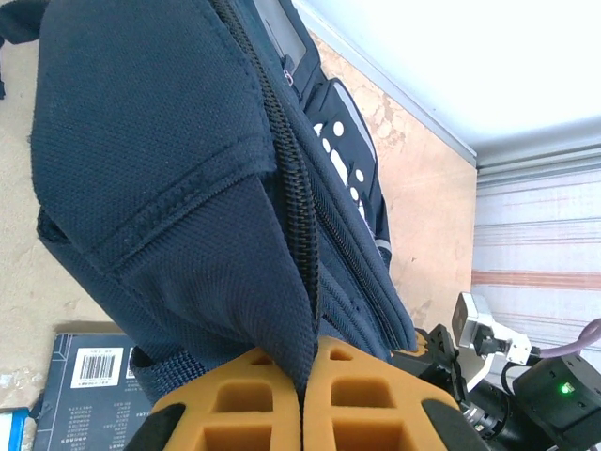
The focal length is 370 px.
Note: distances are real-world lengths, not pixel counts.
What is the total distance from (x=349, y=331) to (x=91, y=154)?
0.082 meters

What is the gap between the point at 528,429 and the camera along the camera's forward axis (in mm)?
346

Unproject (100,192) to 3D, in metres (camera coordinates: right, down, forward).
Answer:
(-0.039, -0.006, 0.072)

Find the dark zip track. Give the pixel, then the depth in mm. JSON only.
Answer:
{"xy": [293, 188], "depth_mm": 77}

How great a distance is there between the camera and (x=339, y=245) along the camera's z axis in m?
0.110

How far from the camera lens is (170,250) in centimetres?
7.4

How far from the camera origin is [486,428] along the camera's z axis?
13.63 inches

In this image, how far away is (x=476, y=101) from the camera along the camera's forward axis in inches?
27.29

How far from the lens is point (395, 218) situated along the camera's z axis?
59.0 cm

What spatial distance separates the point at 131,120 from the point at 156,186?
14mm

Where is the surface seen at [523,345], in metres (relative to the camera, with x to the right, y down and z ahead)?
(0.201, 0.108, 0.321)

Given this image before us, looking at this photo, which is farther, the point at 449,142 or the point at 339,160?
the point at 449,142

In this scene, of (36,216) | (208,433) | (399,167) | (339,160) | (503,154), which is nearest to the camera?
(208,433)

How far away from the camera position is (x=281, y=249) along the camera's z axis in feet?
0.234

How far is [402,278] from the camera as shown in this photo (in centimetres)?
59.0

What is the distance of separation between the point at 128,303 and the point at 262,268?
40mm

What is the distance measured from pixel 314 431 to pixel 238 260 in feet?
0.109

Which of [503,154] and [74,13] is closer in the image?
[74,13]
